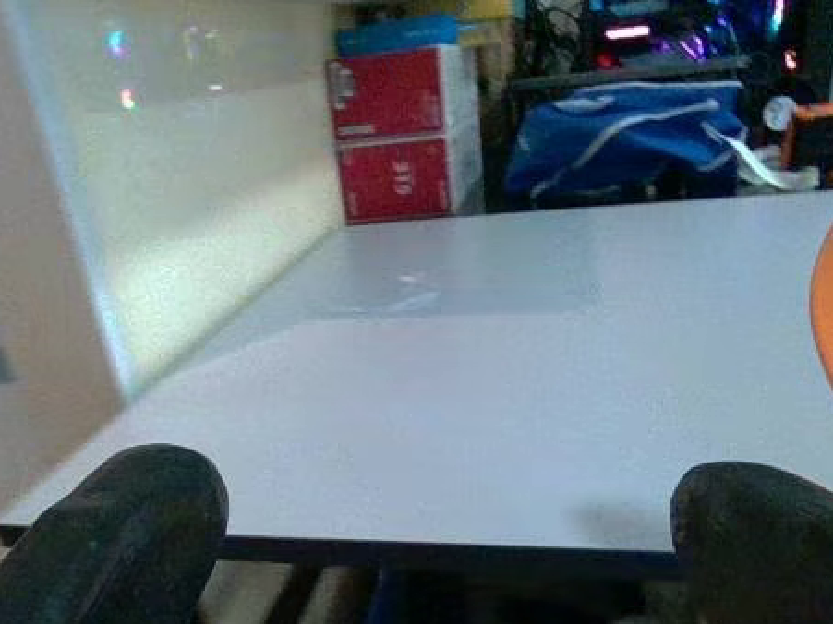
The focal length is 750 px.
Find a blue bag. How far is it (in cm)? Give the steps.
Location: (614, 135)
Edge pixels: (513, 149), (741, 124)
Span in the image = √((741 − 513)² + (149 − 124)²) = 229 px
Physical span ≈ 29.2 cm
Depth = focal length × physical span / span in the image = 750 × 29.2 / 229 = 95.6 cm
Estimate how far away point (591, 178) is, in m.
1.001
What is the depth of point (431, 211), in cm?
101.5
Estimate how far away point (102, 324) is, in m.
0.520
